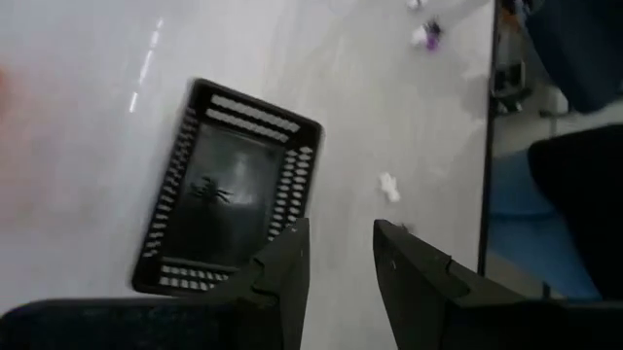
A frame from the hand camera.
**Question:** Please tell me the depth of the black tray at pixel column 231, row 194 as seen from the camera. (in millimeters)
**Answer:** 288 millimeters

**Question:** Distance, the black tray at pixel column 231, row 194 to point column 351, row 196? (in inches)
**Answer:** 5.2 inches

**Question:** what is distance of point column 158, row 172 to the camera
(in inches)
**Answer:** 10.5 inches

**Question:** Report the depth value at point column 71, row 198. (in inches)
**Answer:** 9.4 inches

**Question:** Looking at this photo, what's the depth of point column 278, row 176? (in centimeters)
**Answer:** 30.8 centimeters

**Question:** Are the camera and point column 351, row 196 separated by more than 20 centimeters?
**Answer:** yes

